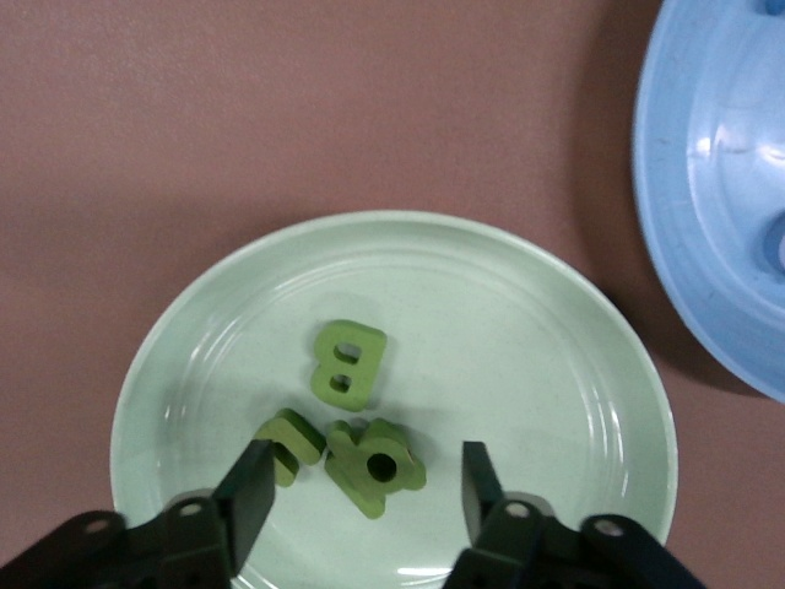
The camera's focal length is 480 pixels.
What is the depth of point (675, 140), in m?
0.153
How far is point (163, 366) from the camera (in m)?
0.163
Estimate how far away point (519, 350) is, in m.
0.175
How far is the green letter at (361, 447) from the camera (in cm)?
17.5
